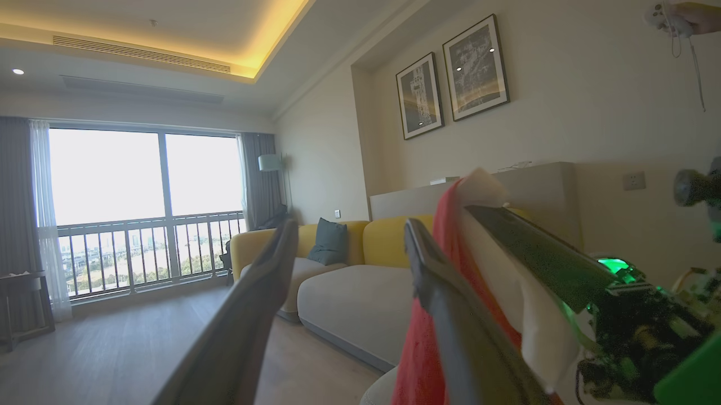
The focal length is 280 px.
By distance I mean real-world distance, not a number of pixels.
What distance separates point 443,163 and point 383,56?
1153 mm

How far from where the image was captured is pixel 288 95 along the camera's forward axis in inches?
137.54

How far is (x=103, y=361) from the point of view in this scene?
1607 millimetres

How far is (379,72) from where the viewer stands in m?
2.669

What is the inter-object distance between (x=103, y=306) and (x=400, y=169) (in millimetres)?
3333

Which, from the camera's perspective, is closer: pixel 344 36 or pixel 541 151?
pixel 541 151

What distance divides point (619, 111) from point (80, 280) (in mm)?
4564

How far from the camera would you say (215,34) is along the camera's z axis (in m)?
2.483

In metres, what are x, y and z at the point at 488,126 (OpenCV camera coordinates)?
(0.874, -0.460, 1.870)

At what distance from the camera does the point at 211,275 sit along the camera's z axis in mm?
3418

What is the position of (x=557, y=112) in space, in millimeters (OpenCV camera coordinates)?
(1133, -464, 1548)

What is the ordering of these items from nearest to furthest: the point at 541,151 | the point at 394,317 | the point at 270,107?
1. the point at 394,317
2. the point at 541,151
3. the point at 270,107

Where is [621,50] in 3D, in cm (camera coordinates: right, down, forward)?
(131.0, -71.9, 130.7)

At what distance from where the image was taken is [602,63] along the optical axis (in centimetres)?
137.3

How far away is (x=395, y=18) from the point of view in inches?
85.22

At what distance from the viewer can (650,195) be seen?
49.37 inches

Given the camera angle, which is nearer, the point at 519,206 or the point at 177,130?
the point at 519,206

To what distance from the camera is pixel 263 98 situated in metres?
3.492

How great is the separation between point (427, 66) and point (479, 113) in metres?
0.636

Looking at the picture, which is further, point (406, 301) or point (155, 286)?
point (155, 286)

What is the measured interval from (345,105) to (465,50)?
1.179 metres

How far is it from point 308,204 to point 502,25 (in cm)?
253.5

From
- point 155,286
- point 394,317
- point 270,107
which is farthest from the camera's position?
point 270,107
